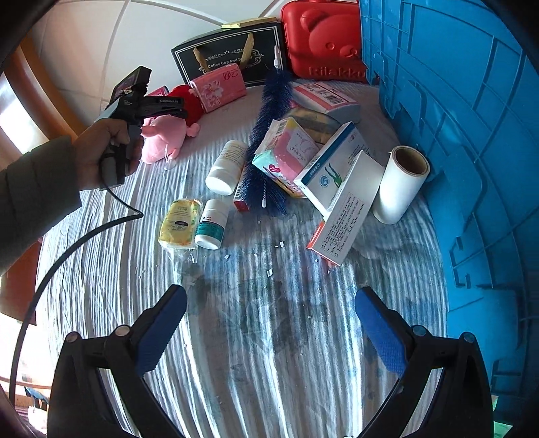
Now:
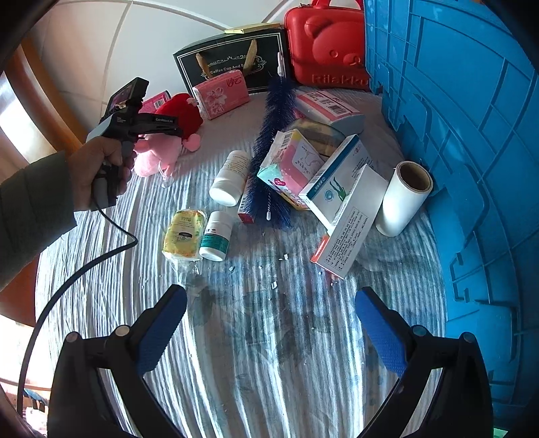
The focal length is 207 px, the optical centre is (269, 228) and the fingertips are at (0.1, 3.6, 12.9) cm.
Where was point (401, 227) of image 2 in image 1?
[398, 214]
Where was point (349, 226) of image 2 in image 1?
[345, 211]
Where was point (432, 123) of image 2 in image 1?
[427, 107]
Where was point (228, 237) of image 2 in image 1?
[224, 226]
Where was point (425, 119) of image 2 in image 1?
[420, 103]
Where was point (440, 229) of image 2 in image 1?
[439, 215]
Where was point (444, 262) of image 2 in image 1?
[443, 249]
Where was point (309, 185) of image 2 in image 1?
[304, 171]
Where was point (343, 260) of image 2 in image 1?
[339, 246]
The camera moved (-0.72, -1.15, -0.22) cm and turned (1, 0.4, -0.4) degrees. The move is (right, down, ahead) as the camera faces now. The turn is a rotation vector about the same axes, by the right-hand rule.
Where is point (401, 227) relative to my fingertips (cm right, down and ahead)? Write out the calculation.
Match in image 1: (398, 214)
Lens distortion: too large to triangulate
Depth by eye ≈ 22.4 cm
Right of the camera ≈ 16.7 cm
Down from the camera ≈ 0.0 cm
From the fingertips = (right, down, depth) − fingertips = (16.7, 0.0, 22.4) − (0.1, 3.6, 12.9) = (16.6, -3.6, 9.5) cm
Would the fingertips close on that exact spot? no
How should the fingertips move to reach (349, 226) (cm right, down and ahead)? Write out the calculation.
Match in image 1: (345, 211)
Lens distortion: small
Without the rotation = (345, 211) rotated by (-1, -0.4, 0.4) degrees = (343, 215)
Parallax in y = 215 − 226 = -11 px
Pixels from centre = 215 − 228 = -13 px
Depth = (focal length × move down − pixels from centre × move ahead) ÷ parallax = (207 × (-1.15) − (-13) × (-0.22)) ÷ (-11) = (-238.05 − 2.86) ÷ (-11) = -240.91 ÷ (-11) = 21.9 cm
Right of the camera ≈ 8.9 cm
Down from the camera ≈ -0.2 cm
From the fingertips = (right, down, depth) − fingertips = (8.9, -0.2, 21.9) − (0.1, 3.6, 12.9) = (8.8, -3.8, 9.0) cm
Would the fingertips close on that exact spot? no
